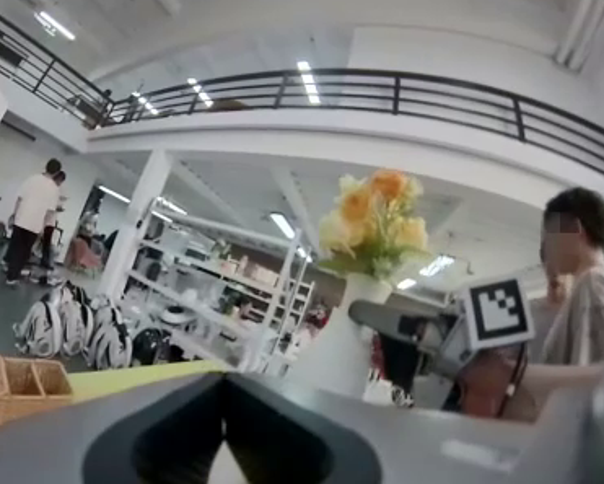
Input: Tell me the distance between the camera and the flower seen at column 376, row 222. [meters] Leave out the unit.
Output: 0.28
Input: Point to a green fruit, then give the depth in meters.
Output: not in frame
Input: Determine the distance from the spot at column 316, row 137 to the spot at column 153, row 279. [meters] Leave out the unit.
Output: 2.32
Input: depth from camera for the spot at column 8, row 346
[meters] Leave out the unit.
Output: 0.89
